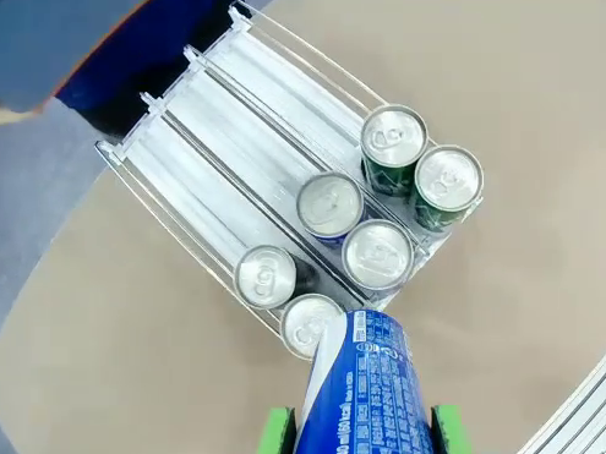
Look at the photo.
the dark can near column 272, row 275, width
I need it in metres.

0.055

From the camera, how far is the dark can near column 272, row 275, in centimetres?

33.8

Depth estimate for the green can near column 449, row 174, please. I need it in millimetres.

318

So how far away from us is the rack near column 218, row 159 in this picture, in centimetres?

47.0

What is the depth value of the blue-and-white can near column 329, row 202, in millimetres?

322

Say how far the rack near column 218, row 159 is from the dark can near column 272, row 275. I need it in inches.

8.4

